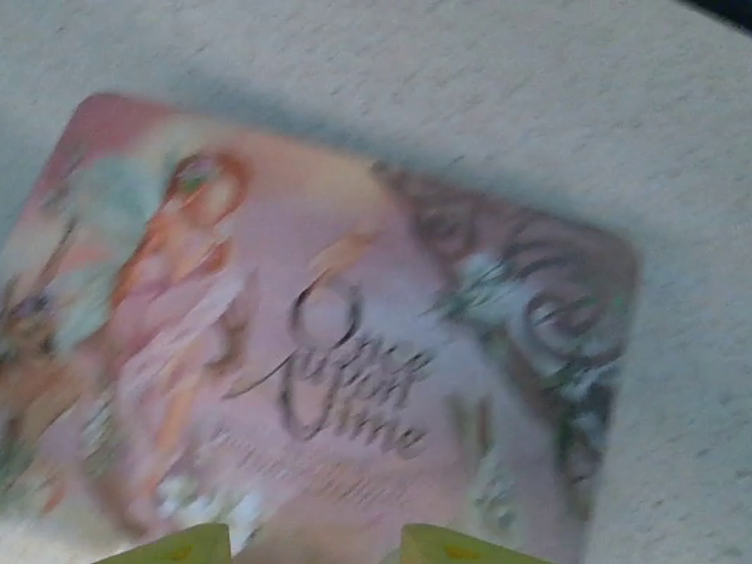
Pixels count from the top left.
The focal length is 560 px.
Distance, please: fingertips to the tin lid. (Unit: centimetres)
Answer:
11.5
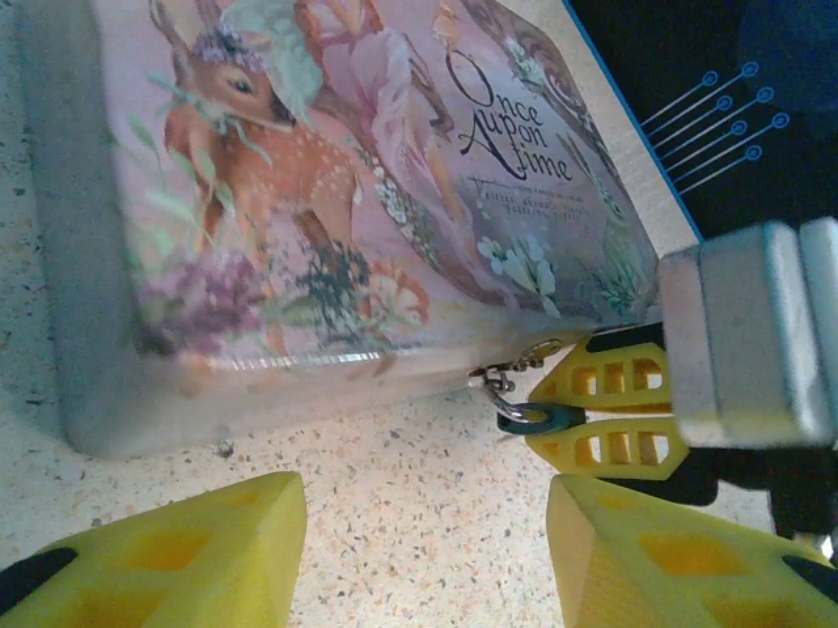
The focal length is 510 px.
Distance, please: fingertips to the mid-bench tin at (327, 196). (Unit: centimetres)
Answer:
7.5
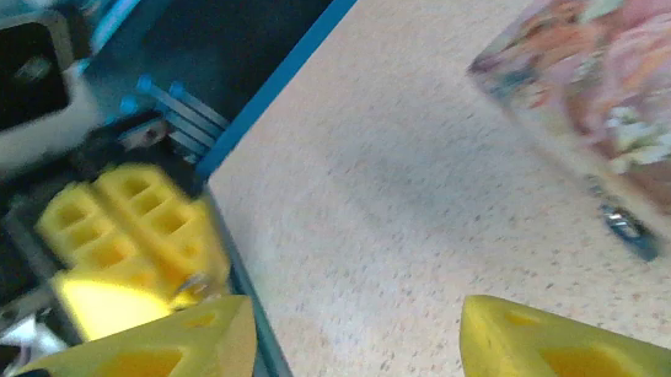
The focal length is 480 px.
Distance, please: fingertips to the padlock at (624, 219). (Unit: centimetres)
Answer:
19.4
